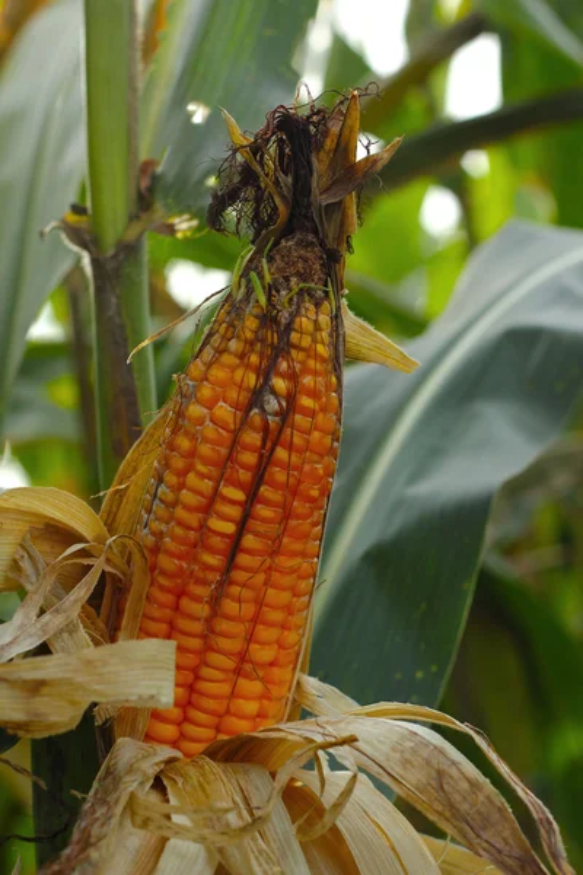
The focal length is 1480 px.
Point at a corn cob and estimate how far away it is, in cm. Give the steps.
Pixel: (255, 438)
Opposite edges: (197, 753), (314, 111)
Apparent size = √((314 - 197)² + (753 - 111)²) = 653 px
Real size ≈ 20.0 cm
Depth = focal length × real size / apparent size = 1480 × 20.0 / 653 = 45.3 cm
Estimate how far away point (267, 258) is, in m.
0.459
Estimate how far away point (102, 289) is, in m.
0.536
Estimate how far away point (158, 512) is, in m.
0.459
